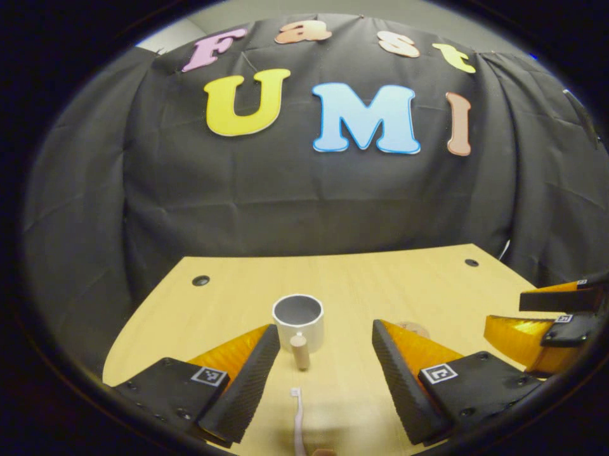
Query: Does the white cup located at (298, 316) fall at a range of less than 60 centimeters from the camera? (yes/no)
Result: yes
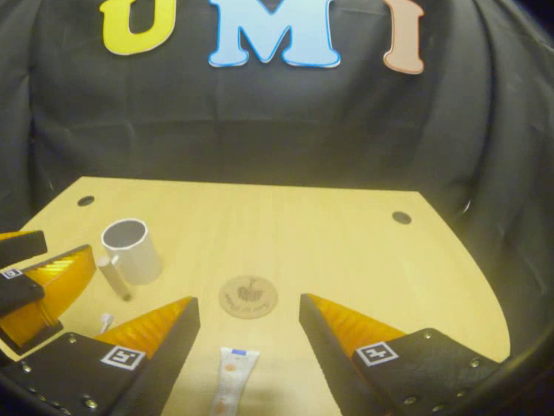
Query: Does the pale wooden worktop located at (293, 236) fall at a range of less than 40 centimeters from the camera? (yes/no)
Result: no
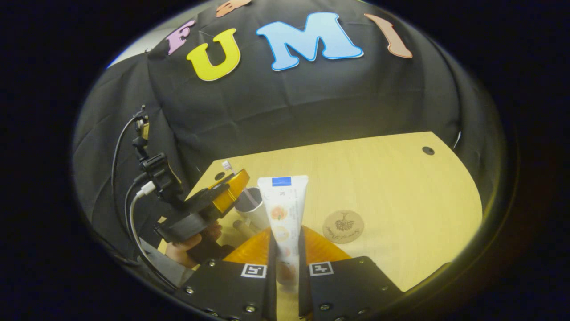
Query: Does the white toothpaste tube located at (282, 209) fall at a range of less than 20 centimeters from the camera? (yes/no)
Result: yes
